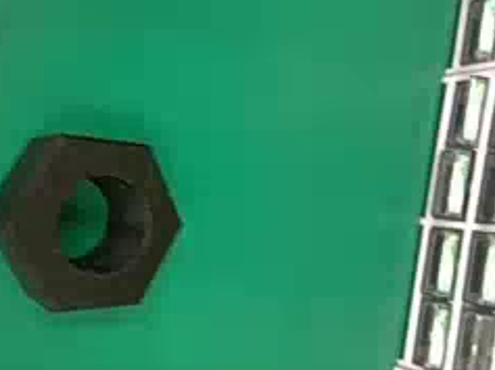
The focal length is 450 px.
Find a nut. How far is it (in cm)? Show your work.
Location: (30, 222)
Opposite edges: (81, 136), (81, 308)
Size in pixels = 308 - 136 = 172 px
True size ≈ 8.3 cm
Distance from the camera = focal length * true size / size in pixels = 450 * 8.3 / 172 = 21.7 cm
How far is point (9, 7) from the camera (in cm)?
23.9
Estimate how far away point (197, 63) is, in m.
0.31
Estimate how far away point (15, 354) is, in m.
0.26
